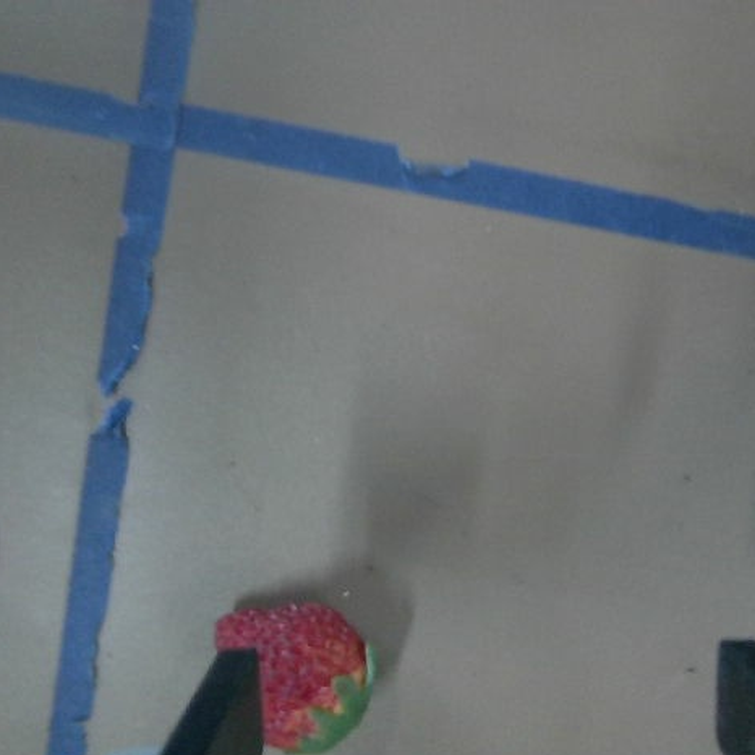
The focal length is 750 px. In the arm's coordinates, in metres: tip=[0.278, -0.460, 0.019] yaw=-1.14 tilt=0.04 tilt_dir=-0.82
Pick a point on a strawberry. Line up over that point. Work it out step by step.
Strawberry: pixel (315, 660)
Going straight down, the gripper lands at: (472, 611)
Offset right in the image ≈ -0.037 m
Offset up in the image ≈ -0.002 m
Image right, in the arm's axes = (cos(yaw), sin(yaw)) = (cos(-1.14), sin(-1.14)) = (0.418, -0.909)
Image up, in the arm's axes = (-sin(yaw), cos(yaw)) = (0.909, 0.418)
Move = offset right * image right + offset up * image up = -0.037 * (0.418, -0.909) + (-0.002) * (0.909, 0.418) = (-0.017, 0.033) m
Target = tip + move = (0.278, -0.460) + (-0.017, 0.033) = (0.261, -0.427) m
Distance to move = sqrt((-0.017)^2 + 0.033^2) = 0.037 m
Lined up before moving (within 0.02 m)? 0.037 >= 0.02, so no
